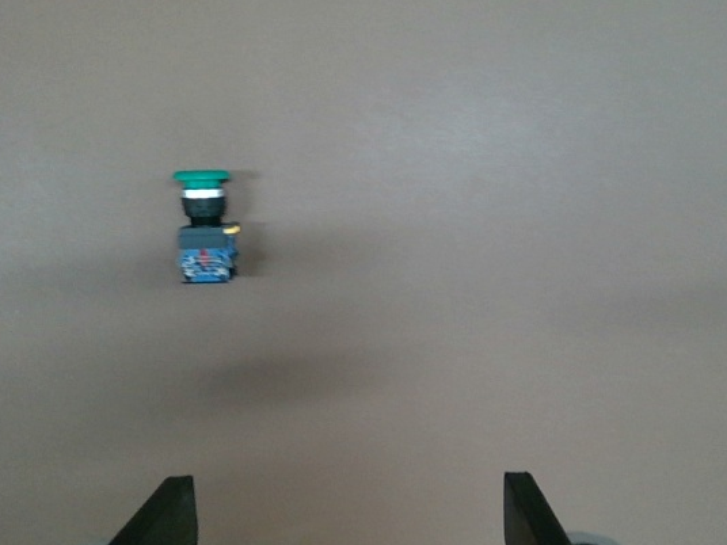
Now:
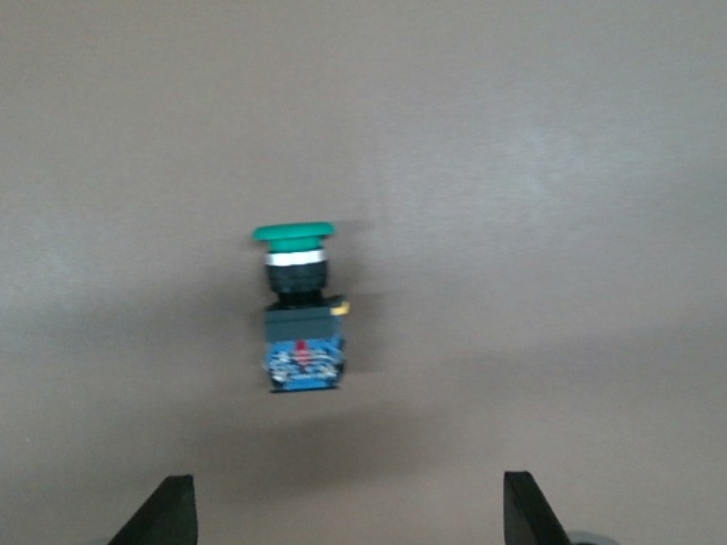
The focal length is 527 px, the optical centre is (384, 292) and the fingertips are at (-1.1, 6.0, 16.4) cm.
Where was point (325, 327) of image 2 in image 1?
[221, 241]
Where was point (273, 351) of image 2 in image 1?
[184, 255]
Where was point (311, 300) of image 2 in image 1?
[212, 223]
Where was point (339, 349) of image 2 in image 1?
[231, 257]
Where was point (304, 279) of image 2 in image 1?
[206, 208]
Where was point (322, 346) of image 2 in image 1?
[217, 254]
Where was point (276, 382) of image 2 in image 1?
[186, 277]
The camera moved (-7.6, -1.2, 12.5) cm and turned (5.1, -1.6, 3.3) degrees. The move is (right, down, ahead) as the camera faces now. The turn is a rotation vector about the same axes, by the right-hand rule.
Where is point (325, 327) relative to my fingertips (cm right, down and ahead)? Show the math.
Same point in image 1: (221, 241)
Lens distortion: small
Without the rotation = (221, 241) rotated by (-5.1, 1.6, -3.3) degrees = (236, 297)
Parallax in x = 236 - 325 = -89 px
Pixels from centre = 236 - 384 = -148 px
Depth = (focal length * move right - pixels from centre * move ahead) / parallax = (527 * (-7.6) - (-148) * 12.5) / (-89) = (-4005.2 - (-1850)) / (-89) = -2155.2 / (-89) = 24.2 cm
Right of the camera = (x - centre x) * depth / focal length = (325 - 384) * 24.2 / 527 = -2.7 cm
Down from the camera = (y - centre y) * depth / focal length = (327 - 292) * 24.2 / 527 = 1.6 cm
From the fingertips = (right, down, depth) - fingertips = (-2.7, 1.6, 24.2) - (-1.1, 6.0, 16.4) = (-1.6, -4.4, 7.8) cm
Between the fingers? no
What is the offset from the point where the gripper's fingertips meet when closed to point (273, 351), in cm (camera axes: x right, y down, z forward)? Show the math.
Same point in image 1: (184, 255)
Lens distortion: small
Without the rotation = (184, 255) rotated by (-5.1, 1.6, -3.3) degrees = (200, 313)
Parallax in x = 200 - 273 = -73 px
Pixels from centre = 200 - 384 = -184 px
Depth = (focal length * move right - pixels from centre * move ahead) / parallax = (527 * (-7.6) - (-184) * 12.5) / (-73) = (-4005.2 - (-2300)) / (-73) = -1705.2 / (-73) = 23.4 cm
Right of the camera = (x - centre x) * depth / focal length = (273 - 384) * 23.4 / 527 = -4.9 cm
Down from the camera = (y - centre y) * depth / focal length = (351 - 292) * 23.4 / 527 = 2.6 cm
From the fingertips = (right, down, depth) - fingertips = (-4.9, 2.6, 23.4) - (-1.1, 6.0, 16.4) = (-3.8, -3.4, 7.0) cm
Between the fingers? no
